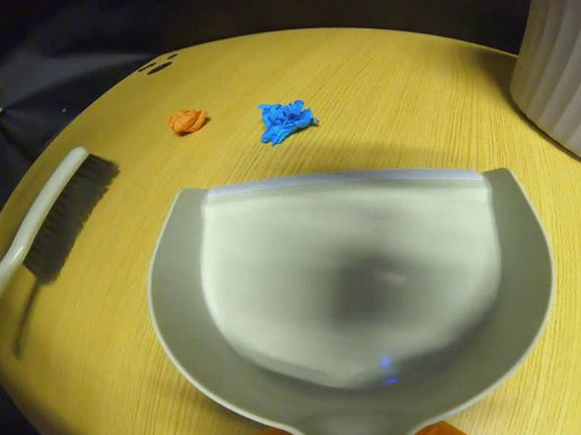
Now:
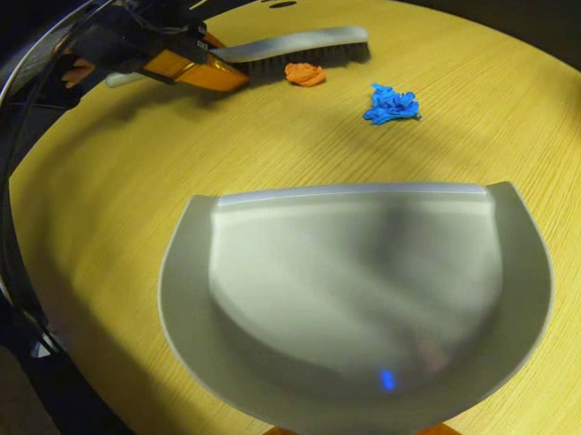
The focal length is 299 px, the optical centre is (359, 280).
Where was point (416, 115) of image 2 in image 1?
[313, 121]
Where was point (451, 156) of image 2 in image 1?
[362, 146]
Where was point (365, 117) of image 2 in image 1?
[264, 141]
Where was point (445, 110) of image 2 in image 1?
[340, 109]
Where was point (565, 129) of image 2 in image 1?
[462, 88]
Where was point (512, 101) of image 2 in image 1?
[400, 81]
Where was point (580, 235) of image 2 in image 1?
[529, 174]
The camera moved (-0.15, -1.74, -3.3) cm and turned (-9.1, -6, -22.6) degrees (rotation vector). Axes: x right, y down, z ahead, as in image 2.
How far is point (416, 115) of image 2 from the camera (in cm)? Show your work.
In image 1: (313, 121)
Lens distortion: too large to triangulate
Depth ~ 22.3 cm
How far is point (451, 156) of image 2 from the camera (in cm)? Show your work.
In image 1: (362, 146)
Lens distortion: too large to triangulate
Depth ~ 21.6 cm
